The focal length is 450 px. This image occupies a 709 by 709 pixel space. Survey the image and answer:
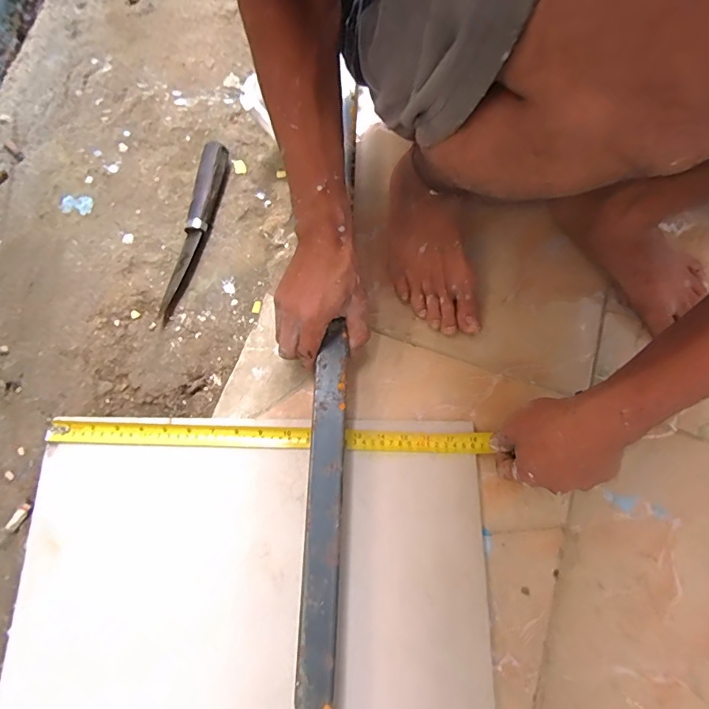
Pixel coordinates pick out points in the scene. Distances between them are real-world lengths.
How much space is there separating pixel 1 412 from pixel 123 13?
62.5cm

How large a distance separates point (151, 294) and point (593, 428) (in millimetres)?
495

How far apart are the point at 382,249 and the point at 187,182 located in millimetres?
280

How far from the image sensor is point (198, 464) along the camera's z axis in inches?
19.01

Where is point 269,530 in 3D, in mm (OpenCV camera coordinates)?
(-87, 182, 466)

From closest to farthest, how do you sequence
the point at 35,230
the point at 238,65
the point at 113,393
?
1. the point at 113,393
2. the point at 35,230
3. the point at 238,65

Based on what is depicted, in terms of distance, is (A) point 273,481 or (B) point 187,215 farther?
(B) point 187,215

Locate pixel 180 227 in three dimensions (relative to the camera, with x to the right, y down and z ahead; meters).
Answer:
(-0.222, -0.162, 0.578)

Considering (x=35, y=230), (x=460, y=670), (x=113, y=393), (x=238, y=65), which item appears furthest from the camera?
(x=238, y=65)

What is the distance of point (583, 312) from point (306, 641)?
1.585 feet

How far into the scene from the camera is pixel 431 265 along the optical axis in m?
0.521

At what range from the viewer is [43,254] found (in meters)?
0.573

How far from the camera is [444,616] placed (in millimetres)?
449

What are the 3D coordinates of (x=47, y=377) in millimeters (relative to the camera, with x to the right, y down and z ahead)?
(-351, 27, 518)

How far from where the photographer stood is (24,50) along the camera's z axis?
67.4 centimetres

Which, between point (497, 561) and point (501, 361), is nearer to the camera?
point (497, 561)

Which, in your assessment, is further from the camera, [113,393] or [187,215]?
[187,215]

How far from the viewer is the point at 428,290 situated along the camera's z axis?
20.75 inches

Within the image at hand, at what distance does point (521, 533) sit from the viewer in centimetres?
47.6

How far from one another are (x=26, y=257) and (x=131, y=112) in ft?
0.834

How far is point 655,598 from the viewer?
0.470m

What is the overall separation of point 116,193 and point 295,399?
37.7 cm

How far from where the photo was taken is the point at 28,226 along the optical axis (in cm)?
58.8
